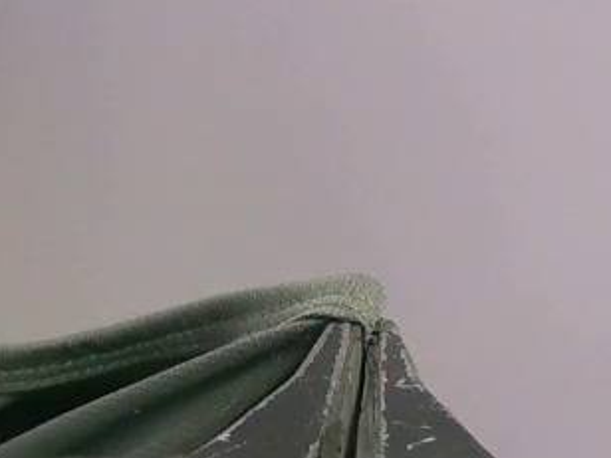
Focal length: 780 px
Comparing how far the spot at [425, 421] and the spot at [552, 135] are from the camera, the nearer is the spot at [425, 421].
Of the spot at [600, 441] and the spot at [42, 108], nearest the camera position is the spot at [42, 108].
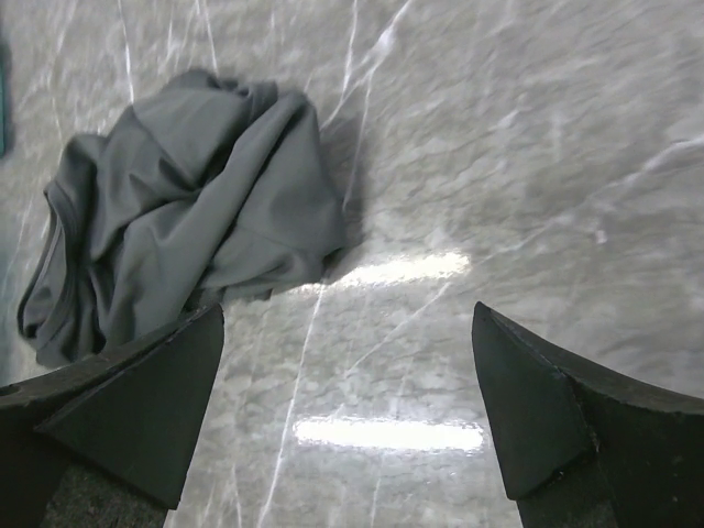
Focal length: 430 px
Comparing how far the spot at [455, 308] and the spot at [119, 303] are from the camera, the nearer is the spot at [455, 308].
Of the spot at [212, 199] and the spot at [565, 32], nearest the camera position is the spot at [565, 32].
